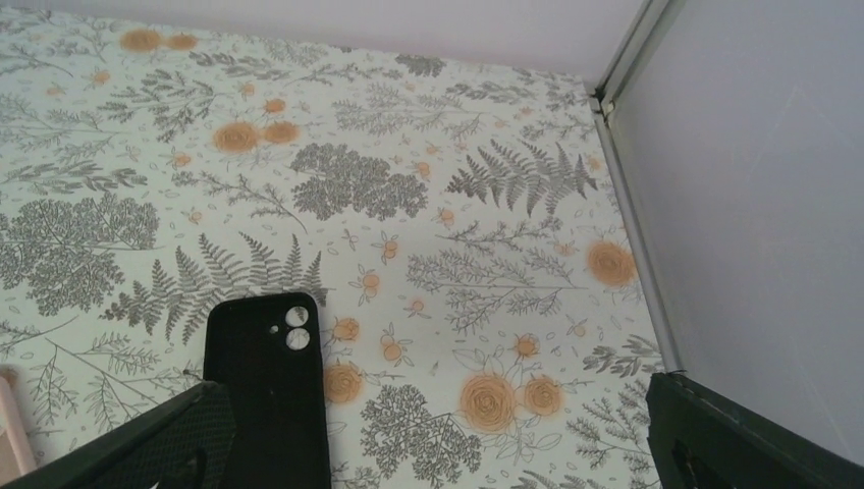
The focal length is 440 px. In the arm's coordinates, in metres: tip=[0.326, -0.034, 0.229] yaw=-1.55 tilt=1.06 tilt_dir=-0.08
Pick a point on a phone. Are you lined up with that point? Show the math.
Phone: pixel (262, 345)
Going straight down, the gripper lands: below the picture
Gap right in the picture ≈ -0.094 m
Gap up in the picture ≈ 0.091 m
Picture right, in the arm's axes = (cos(yaw), sin(yaw)) = (cos(-1.55), sin(-1.55)) = (0.021, -1.000)
Picture up, in the arm's axes = (-sin(yaw), cos(yaw)) = (1.000, 0.021)
Move = gap right × picture right + gap up × picture up = -0.094 × (0.021, -1.000) + 0.091 × (1.000, 0.021) = (0.089, 0.096) m
Goal = tip + move = (0.326, -0.034) + (0.089, 0.096) = (0.415, 0.062) m
Length of the move = √(0.089² + 0.096²) = 0.131 m
Lined up (within 0.02 m)? 0.131 ≥ 0.02, so no
